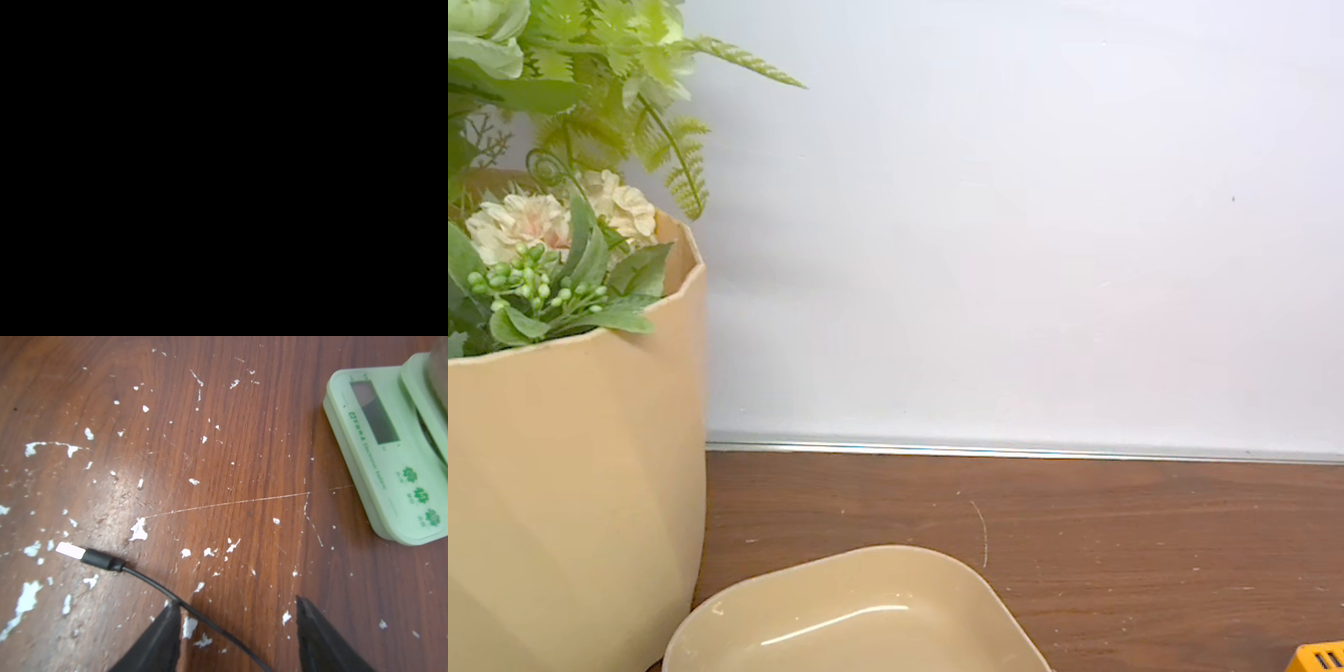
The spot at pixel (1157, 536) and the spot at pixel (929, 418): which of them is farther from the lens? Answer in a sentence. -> Of the spot at pixel (1157, 536) and the spot at pixel (929, 418), the one farther from the camera is the spot at pixel (929, 418).
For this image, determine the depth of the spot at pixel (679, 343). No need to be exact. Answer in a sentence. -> Along the camera's viewing axis, the spot at pixel (679, 343) is 0.31 m out.
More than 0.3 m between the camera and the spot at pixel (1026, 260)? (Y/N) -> Y
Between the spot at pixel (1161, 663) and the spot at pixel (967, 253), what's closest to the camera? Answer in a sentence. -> Of the spot at pixel (967, 253) and the spot at pixel (1161, 663), the one nearer the lens is the spot at pixel (1161, 663).
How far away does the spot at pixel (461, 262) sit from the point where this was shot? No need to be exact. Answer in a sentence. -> Measured from the camera, the spot at pixel (461, 262) is 0.27 m away.
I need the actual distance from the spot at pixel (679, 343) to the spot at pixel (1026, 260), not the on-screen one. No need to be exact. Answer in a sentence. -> Measured in 3D, the distance from the spot at pixel (679, 343) to the spot at pixel (1026, 260) is 0.30 m.
